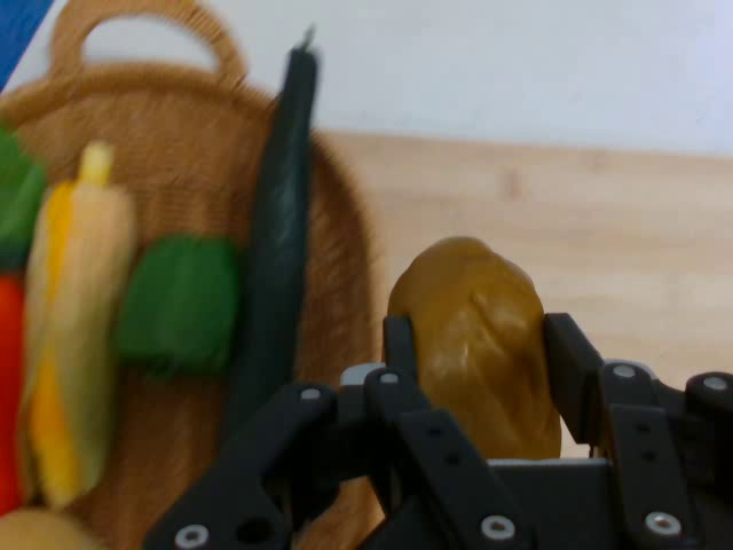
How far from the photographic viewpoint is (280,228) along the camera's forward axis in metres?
0.378

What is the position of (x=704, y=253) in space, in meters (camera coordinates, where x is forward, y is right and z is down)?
(0.486, 0.234, -0.014)

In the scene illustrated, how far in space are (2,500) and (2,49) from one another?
30.0cm

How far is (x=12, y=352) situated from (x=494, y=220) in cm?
30.9

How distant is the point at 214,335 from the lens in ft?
1.218

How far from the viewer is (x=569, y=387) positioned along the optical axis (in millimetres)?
171

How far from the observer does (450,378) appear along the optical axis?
0.592 feet

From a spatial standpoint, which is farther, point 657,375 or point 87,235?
point 657,375

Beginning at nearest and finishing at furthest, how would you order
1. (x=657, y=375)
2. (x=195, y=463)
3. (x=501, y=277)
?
(x=501, y=277) < (x=195, y=463) < (x=657, y=375)

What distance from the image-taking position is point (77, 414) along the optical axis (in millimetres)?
375

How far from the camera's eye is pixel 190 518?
0.349 feet

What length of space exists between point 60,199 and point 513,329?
30.5 centimetres

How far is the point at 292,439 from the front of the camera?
129mm

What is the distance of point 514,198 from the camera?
48.7 cm

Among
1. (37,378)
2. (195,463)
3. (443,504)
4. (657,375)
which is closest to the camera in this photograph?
(443,504)

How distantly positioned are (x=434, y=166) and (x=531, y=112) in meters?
0.101

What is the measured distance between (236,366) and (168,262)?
0.069 m

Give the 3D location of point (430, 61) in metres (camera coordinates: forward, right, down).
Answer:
(0.537, 0.048, -0.165)

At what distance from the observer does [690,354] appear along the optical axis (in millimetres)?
461

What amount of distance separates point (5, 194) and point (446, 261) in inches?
11.86

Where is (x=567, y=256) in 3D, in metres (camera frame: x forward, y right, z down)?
(0.476, 0.137, -0.012)

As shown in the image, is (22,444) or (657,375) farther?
(657,375)
